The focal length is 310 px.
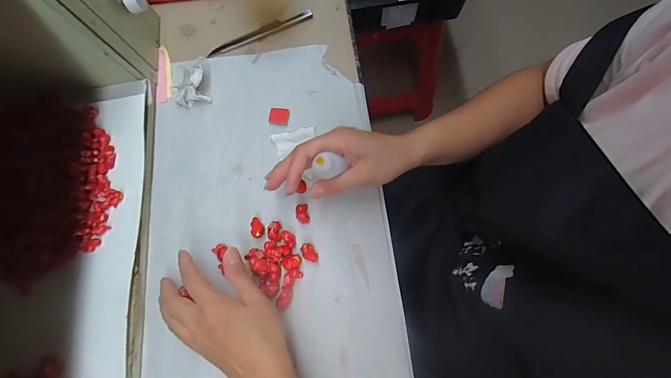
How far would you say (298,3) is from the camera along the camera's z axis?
15.82 inches

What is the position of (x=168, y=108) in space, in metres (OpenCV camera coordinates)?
(-0.205, -0.099, 0.379)

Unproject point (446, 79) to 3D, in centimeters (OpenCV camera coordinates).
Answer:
(39.8, -39.2, 109.8)

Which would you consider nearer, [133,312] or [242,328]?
[242,328]

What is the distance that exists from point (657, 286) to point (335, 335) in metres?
0.239

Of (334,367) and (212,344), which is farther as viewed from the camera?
(334,367)

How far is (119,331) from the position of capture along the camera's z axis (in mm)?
303

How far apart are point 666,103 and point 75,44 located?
0.492 m

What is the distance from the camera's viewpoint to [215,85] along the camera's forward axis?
14.99 inches

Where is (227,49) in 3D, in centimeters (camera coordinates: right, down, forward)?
(-13.8, -17.7, 39.2)

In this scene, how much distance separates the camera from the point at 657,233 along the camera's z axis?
173mm

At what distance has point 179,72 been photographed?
36.4cm

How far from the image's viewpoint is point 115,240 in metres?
0.323

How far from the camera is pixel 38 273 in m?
0.313

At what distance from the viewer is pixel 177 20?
40.9 cm

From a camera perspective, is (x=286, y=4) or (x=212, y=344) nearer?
(x=212, y=344)

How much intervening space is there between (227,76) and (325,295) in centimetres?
28.6

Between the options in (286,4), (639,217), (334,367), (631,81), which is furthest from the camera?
(286,4)

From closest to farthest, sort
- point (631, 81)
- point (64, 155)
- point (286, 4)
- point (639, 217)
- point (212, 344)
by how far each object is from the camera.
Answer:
point (639, 217)
point (631, 81)
point (212, 344)
point (64, 155)
point (286, 4)

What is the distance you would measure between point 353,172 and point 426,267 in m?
0.175

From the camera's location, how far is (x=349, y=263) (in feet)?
1.042

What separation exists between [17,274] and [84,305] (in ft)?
0.251

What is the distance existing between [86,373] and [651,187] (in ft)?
1.565
